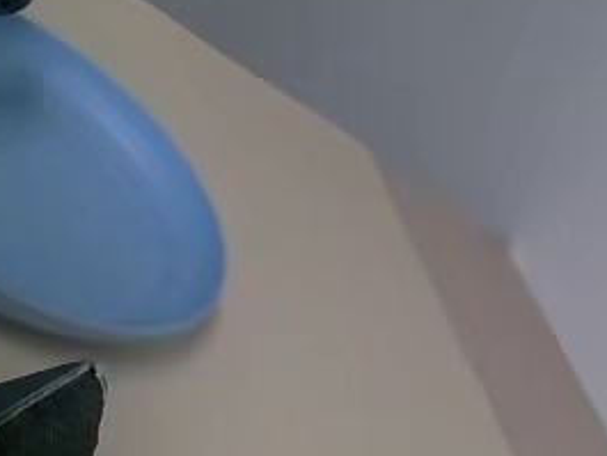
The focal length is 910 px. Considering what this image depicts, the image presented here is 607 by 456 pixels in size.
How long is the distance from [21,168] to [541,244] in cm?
54.9

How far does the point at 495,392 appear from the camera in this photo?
0.595m

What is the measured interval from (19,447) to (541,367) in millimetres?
664

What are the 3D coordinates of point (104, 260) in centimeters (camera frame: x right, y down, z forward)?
(-8.2, 1.4, 37.5)

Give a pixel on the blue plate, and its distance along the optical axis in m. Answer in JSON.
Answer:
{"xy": [5, 186], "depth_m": 0.363}

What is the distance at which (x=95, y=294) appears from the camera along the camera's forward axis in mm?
349

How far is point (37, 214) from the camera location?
0.365m

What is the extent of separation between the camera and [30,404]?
0.267 feet

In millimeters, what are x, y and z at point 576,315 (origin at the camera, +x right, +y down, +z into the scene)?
(234, 75, 768)

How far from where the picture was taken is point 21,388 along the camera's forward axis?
8.6 centimetres

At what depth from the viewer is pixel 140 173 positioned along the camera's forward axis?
1.465 ft

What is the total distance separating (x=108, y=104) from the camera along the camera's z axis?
0.457 m

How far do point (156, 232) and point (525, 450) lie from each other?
28.9 cm

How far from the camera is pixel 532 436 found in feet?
1.929
